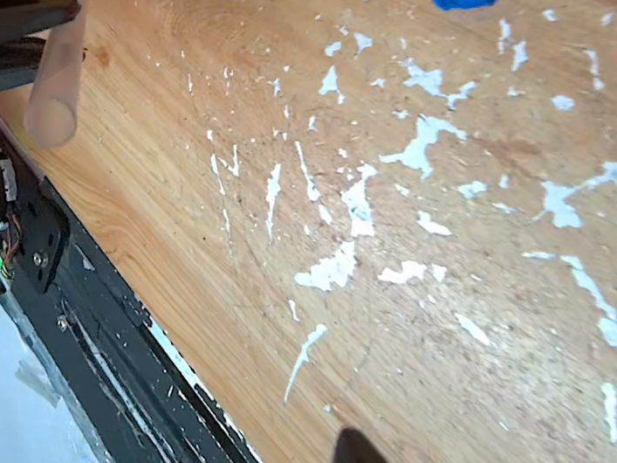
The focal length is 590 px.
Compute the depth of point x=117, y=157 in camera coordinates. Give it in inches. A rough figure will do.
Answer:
15 in
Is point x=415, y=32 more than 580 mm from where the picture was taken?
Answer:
no
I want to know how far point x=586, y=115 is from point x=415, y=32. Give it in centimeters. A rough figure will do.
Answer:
7 cm
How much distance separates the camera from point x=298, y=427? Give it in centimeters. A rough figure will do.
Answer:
33 cm
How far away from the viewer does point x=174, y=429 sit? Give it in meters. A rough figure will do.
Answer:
0.40 m
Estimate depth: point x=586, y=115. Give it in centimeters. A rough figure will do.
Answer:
24 cm
